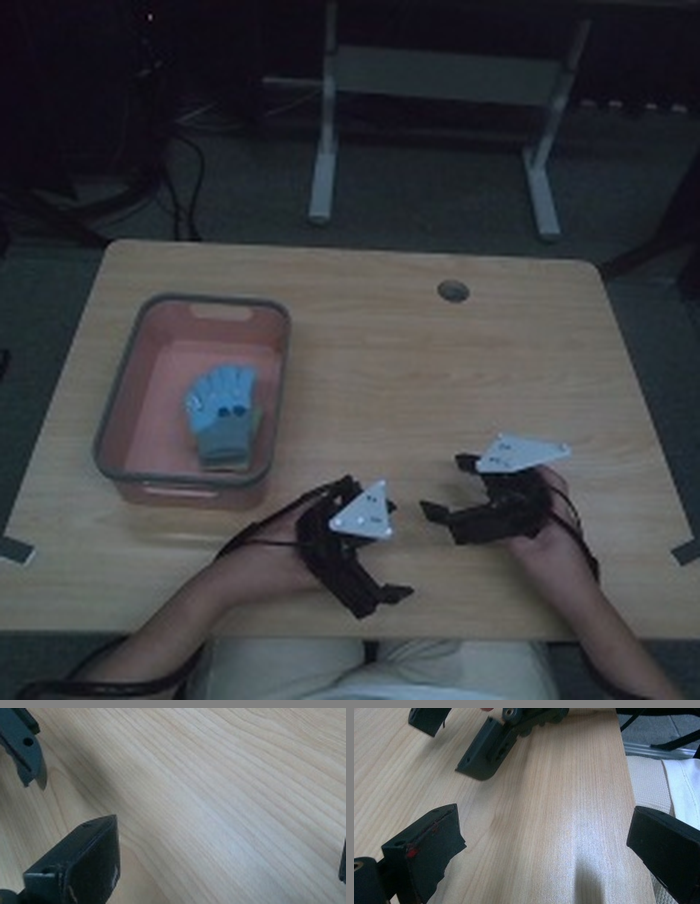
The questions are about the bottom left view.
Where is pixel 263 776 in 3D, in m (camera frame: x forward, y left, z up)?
(0.157, -0.050, 0.016)

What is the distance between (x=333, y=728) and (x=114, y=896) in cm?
16.1

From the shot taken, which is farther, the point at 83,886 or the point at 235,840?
the point at 235,840

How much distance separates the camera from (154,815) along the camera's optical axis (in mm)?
150

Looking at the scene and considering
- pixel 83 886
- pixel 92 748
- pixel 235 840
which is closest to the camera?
pixel 83 886

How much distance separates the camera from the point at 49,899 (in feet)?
0.208

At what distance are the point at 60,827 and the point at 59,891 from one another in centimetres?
9.7

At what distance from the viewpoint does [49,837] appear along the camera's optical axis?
0.150 m

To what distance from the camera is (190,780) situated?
0.532ft

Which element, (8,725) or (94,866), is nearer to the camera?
(94,866)

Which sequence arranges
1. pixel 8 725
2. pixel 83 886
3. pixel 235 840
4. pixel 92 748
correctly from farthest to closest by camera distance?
1. pixel 92 748
2. pixel 235 840
3. pixel 8 725
4. pixel 83 886

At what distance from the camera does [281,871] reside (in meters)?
0.121

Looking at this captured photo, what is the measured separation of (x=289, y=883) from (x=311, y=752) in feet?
0.280

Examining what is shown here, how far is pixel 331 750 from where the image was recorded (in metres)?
0.163

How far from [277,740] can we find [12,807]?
0.156 metres

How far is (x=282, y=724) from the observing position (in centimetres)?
18.3

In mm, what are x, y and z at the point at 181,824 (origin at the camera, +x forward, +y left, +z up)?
(145, -4, -9)

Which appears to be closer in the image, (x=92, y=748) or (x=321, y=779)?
(x=321, y=779)

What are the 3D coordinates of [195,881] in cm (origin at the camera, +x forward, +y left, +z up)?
(12.4, -1.0, -3.3)

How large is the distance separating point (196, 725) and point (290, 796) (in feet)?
0.262

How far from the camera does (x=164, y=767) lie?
17.1 centimetres

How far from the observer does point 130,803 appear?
15.8cm

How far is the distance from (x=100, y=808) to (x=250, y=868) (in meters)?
0.083
